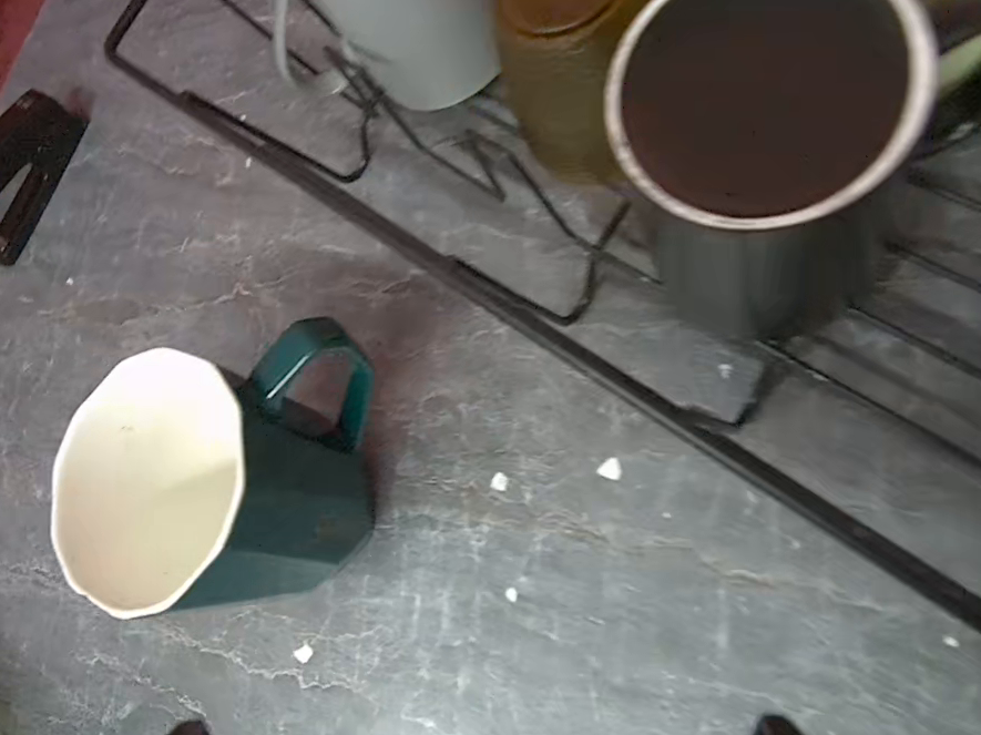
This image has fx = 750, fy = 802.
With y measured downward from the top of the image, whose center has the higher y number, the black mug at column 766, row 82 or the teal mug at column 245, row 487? the teal mug
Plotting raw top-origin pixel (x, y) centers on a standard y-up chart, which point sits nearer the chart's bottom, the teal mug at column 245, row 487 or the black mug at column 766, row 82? the black mug
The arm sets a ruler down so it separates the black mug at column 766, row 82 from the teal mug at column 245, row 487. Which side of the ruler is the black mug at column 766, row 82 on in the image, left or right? right
